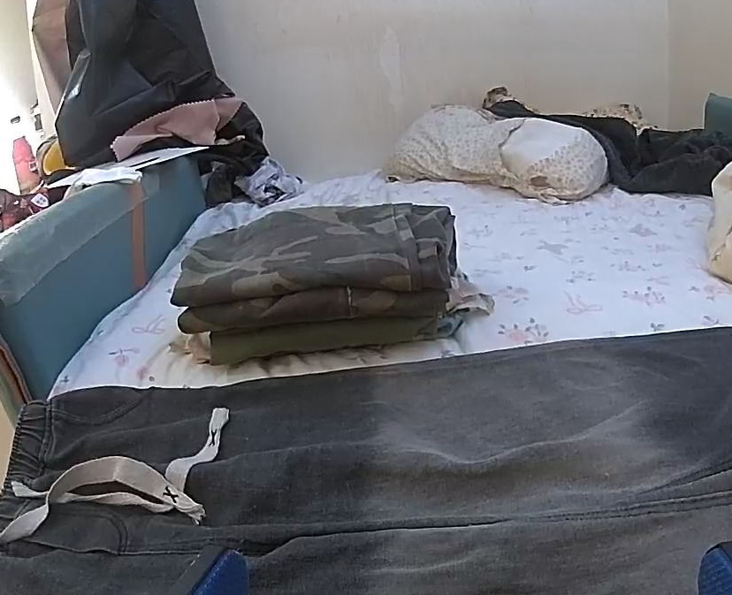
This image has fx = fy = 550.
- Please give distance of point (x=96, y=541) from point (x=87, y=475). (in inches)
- 2.6in or so.
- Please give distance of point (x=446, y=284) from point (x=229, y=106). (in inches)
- 36.6in or so.
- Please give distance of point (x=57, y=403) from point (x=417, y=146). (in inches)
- 42.7in or so.
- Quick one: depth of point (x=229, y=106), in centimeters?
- I'd estimate 124.1cm.
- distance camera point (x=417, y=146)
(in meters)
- The depth is 1.363m.
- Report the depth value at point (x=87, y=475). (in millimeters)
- About 426mm from the camera.
